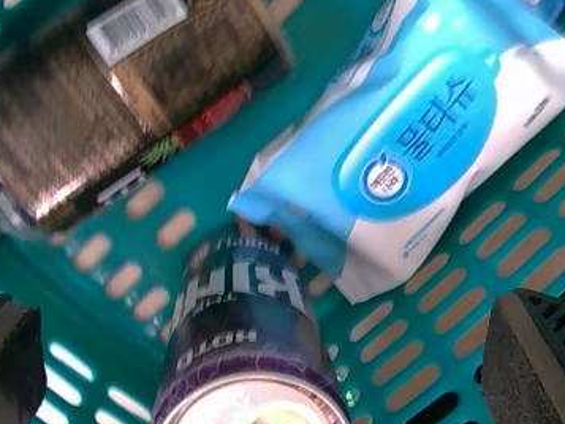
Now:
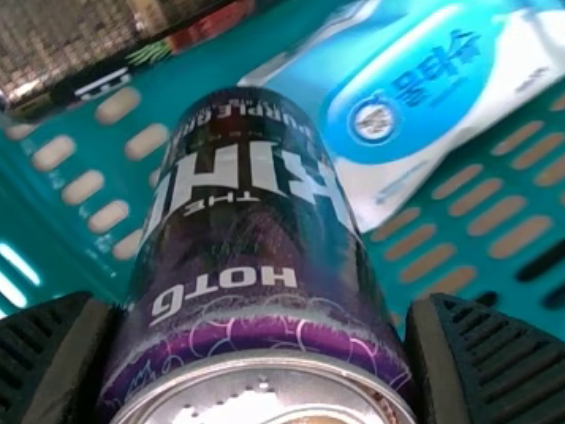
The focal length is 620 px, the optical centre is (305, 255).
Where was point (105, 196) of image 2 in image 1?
[145, 286]
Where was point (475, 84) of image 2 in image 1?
[480, 127]
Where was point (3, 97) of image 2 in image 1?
[33, 215]
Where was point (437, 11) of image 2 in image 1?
[428, 64]
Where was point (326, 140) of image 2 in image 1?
[342, 205]
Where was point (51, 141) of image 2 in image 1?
[89, 242]
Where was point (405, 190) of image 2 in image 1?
[429, 240]
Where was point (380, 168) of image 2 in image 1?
[400, 223]
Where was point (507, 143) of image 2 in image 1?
[526, 176]
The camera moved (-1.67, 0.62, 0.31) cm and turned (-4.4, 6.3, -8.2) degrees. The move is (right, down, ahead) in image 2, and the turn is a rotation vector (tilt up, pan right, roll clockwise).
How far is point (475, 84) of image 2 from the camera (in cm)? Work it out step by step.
In image 1: (480, 127)
Lens distortion: small
Corrected for the turn = (480, 127) rotated by (4.4, -6.3, 8.2) degrees = (430, 102)
Parallax in x = 430 − 475 = -45 px
Pixels from centre = 430 − 305 = 125 px
Depth = (focal length × move right − pixels from centre × move ahead) ÷ parallax = (620 × (-1.67) − 125 × 0.31) ÷ (-45) = (-1035.4 − 38.75) ÷ (-45) = -1074.15 ÷ (-45) = 23.9 cm
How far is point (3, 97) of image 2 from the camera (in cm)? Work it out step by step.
In image 1: (33, 215)
Lens distortion: small
Corrected for the turn = (33, 215) rotated by (4.4, -6.3, 8.2) degrees = (-43, 117)
Parallax in x = -43 − 3 = -46 px
Pixels from centre = -43 − 305 = -348 px
Depth = (focal length × move right − pixels from centre × move ahead) ÷ parallax = (620 × (-1.67) − (-348) × 0.31) ÷ (-46) = (-1035.4 − (-107.88)) ÷ (-46) = -927.52 ÷ (-46) = 20.2 cm
